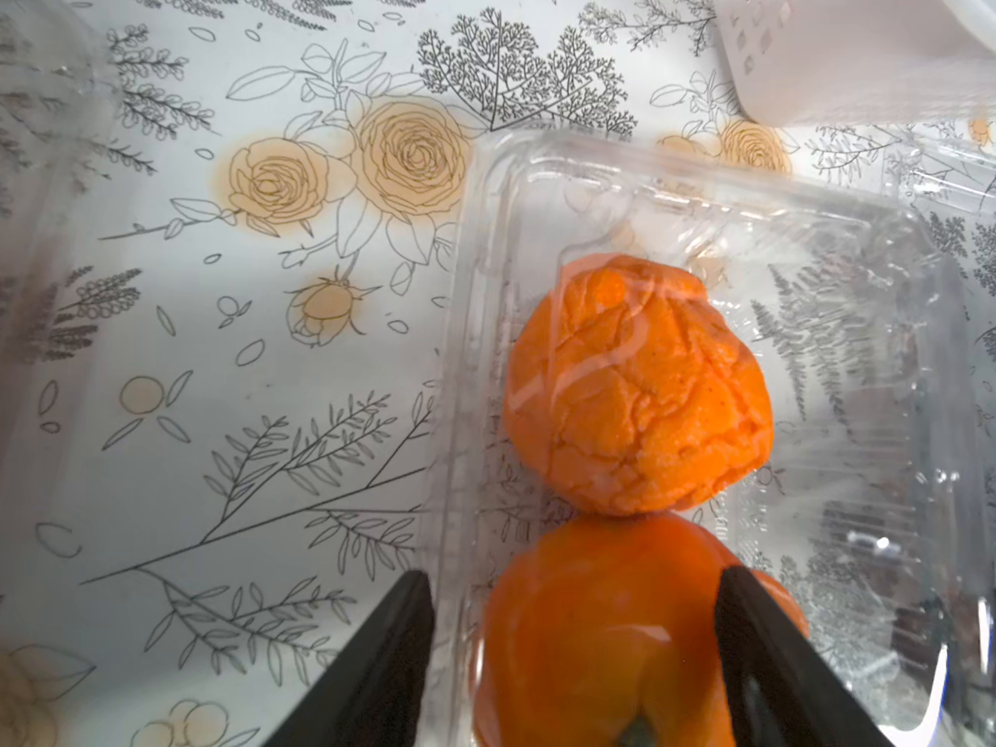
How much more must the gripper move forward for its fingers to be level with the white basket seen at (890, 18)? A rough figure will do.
About 4 inches.

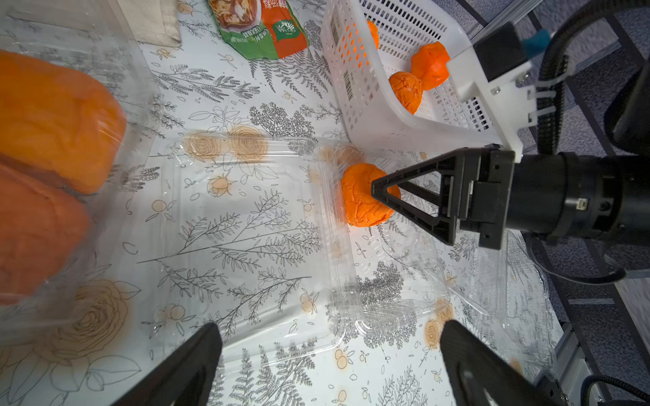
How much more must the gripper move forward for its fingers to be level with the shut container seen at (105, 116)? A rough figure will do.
About 3 inches.

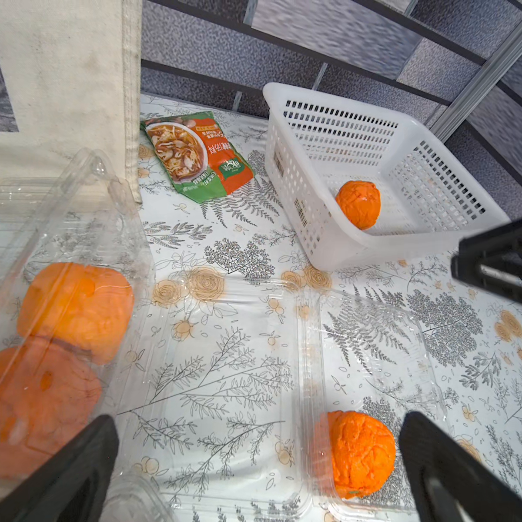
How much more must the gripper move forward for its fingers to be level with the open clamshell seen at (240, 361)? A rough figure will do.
About 6 inches.

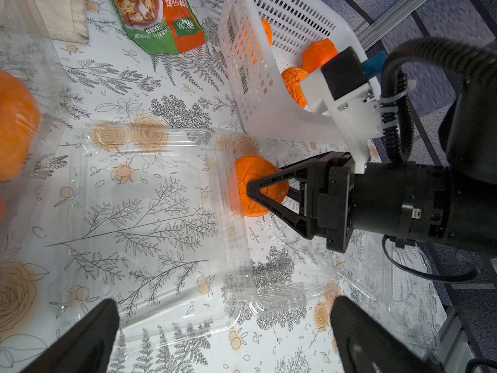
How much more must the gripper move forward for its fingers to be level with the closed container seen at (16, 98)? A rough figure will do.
About 3 inches.

